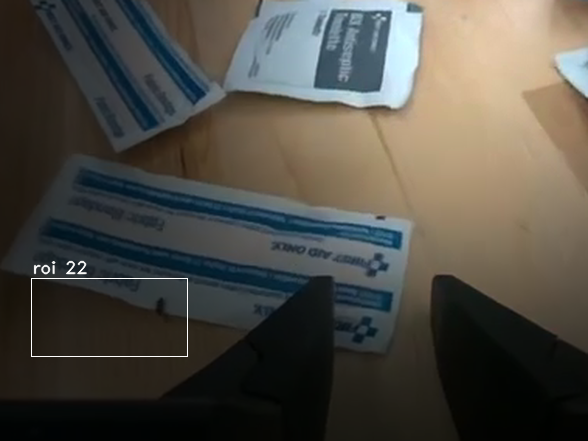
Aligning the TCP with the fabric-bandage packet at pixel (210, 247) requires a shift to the left.
